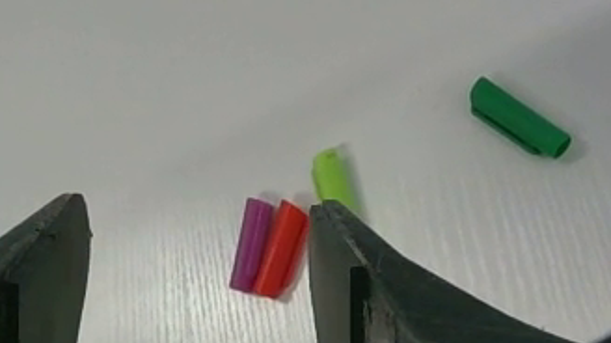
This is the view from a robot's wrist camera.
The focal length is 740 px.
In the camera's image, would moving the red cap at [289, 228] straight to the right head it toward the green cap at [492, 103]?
yes

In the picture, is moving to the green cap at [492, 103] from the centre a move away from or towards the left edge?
away from

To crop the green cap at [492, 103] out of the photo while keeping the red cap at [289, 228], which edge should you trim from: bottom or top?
top

